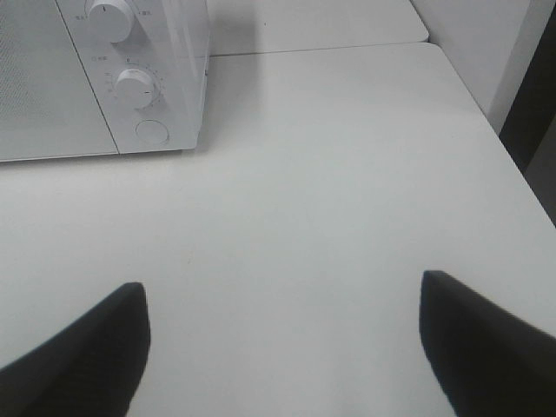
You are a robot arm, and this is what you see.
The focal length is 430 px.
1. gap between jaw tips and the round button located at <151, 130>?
Roughly 42.3 cm.
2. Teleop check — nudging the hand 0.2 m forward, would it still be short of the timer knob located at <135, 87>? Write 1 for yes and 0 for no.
1
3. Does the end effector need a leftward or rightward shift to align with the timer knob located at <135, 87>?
I'd say left.
